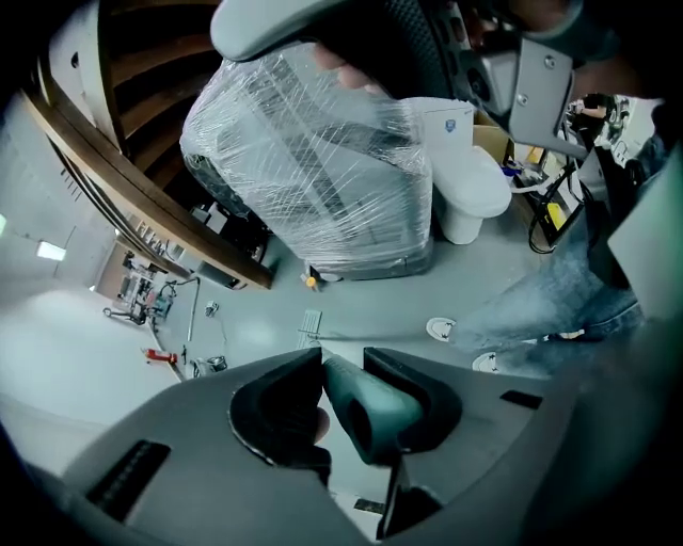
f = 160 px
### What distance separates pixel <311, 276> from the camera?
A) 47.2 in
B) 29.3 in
A)

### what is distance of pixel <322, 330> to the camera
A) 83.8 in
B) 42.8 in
B)

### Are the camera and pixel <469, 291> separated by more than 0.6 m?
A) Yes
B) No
A)

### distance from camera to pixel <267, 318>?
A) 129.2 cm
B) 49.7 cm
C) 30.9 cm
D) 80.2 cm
A)

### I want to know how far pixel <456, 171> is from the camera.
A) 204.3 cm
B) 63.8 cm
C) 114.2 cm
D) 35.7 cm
B)

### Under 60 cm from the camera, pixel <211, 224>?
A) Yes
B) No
B)

